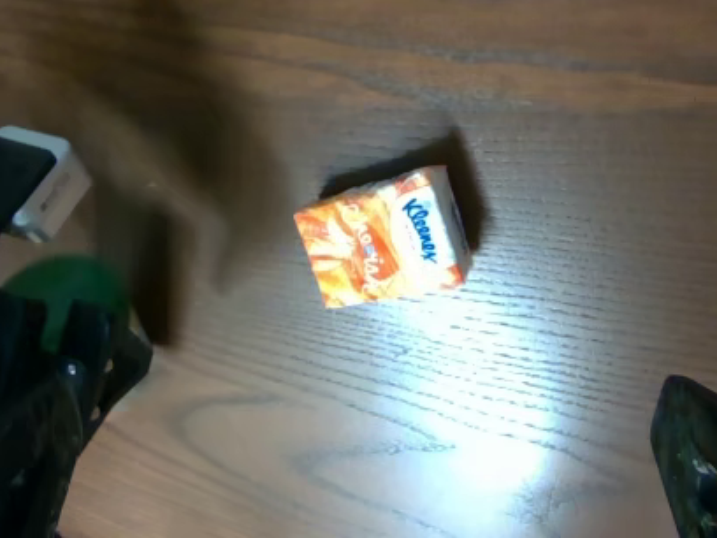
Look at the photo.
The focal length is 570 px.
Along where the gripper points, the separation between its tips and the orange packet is 0.16 metres.
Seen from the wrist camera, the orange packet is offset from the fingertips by 0.01 metres right.
